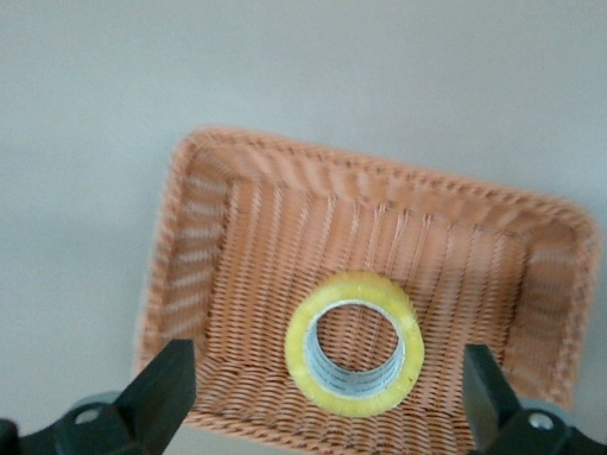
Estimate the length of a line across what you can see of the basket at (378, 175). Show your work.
True span ≈ 35.0 cm
Edges: (153, 266), (577, 359)
Span in the image = √((577 − 153)² + (359 − 266)²) = 434 px
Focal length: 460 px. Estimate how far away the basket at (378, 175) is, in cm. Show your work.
Depth = focal length × true span / span in the image = 460 × 35.0 / 434 = 37.1 cm
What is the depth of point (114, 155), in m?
0.436
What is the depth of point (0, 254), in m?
0.446
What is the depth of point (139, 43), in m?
0.430
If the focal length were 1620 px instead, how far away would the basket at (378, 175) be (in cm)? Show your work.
Depth = focal length × true span / span in the image = 1620 × 35.0 / 434 = 130.6 cm
